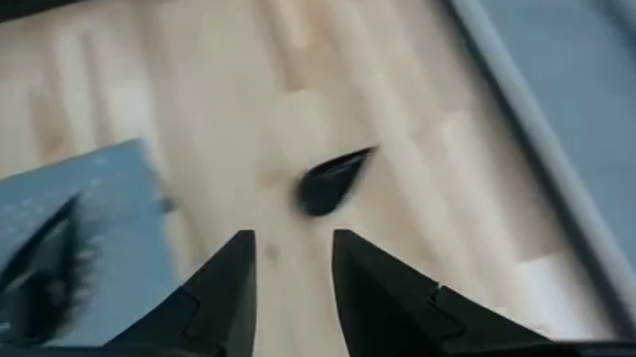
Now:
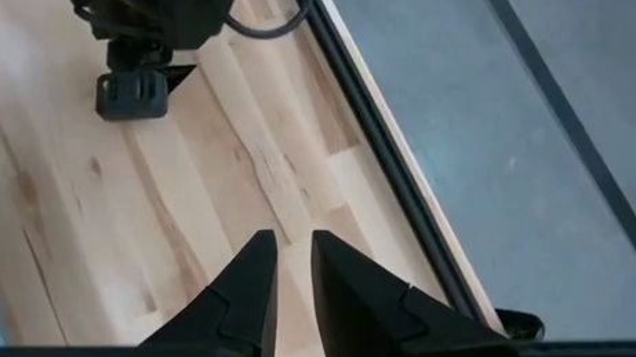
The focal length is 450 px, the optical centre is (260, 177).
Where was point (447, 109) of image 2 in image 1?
[595, 195]
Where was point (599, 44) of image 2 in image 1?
out of view
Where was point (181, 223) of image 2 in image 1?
hidden
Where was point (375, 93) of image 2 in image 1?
[573, 197]
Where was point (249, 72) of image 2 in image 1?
[430, 165]
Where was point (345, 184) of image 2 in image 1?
[538, 298]
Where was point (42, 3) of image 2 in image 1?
[230, 86]
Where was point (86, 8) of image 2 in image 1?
moved
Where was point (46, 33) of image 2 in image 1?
[232, 115]
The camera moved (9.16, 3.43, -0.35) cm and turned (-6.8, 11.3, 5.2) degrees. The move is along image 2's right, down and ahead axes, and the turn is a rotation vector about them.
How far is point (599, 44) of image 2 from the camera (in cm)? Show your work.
Same point in image 1: out of view, so can't triangulate
Depth: about 165.6 cm
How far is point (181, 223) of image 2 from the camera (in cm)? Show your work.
Same point in image 1: hidden, so can't triangulate
Depth: about 44.8 cm
